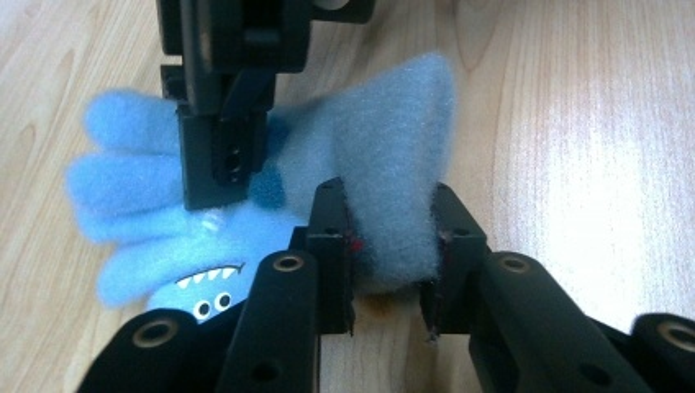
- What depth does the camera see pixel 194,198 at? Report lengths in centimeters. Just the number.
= 9.6
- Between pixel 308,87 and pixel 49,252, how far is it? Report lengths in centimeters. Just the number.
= 13.4
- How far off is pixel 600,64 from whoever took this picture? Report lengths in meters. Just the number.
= 0.121
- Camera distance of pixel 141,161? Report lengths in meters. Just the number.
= 0.112
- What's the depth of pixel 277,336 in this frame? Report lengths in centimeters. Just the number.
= 5.3
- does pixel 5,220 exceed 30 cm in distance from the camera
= No
